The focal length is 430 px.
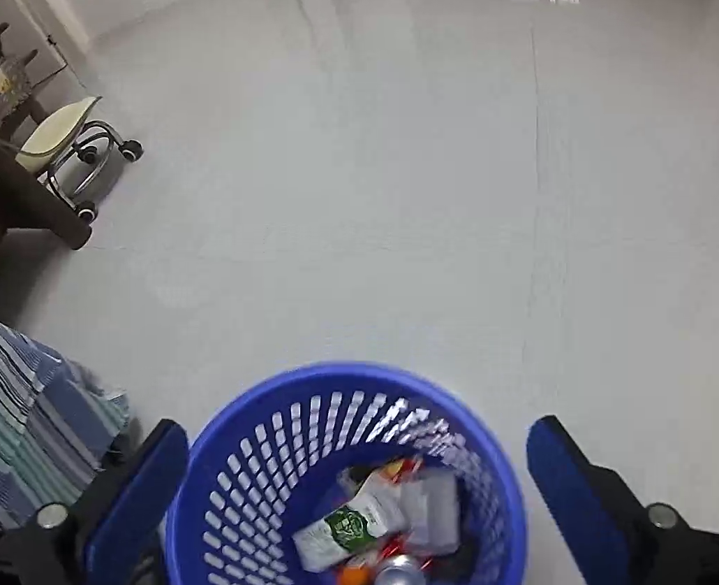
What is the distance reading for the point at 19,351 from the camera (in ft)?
1.299

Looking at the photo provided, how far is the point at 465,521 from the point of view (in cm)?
38.0

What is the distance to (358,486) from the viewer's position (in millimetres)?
439

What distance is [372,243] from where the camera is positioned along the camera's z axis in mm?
681

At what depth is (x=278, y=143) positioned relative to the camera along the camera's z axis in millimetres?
886

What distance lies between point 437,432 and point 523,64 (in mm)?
906

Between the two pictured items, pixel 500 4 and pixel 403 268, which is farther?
pixel 500 4

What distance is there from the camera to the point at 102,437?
0.510 meters

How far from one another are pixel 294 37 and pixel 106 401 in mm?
1185

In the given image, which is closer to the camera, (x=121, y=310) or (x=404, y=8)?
(x=121, y=310)

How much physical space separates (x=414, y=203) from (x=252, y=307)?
1.041 ft

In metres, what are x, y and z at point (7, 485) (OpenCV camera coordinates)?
(-0.347, 0.185, 0.283)

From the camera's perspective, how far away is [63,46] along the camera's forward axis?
81.11 inches

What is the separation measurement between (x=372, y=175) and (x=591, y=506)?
0.738 m

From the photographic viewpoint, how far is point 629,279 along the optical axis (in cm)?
54.2

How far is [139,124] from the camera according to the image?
1.151m

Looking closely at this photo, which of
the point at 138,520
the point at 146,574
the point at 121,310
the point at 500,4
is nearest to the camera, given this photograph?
the point at 138,520

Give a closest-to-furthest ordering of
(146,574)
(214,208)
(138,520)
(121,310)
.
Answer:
1. (138,520)
2. (146,574)
3. (121,310)
4. (214,208)

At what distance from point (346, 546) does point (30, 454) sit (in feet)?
1.185

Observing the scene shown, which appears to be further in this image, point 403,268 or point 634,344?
point 403,268

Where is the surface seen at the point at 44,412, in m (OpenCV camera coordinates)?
(-0.379, 0.139, 0.400)

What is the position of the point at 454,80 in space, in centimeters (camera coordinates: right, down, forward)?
(21.5, -48.0, 87.4)

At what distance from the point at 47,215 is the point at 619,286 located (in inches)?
44.69
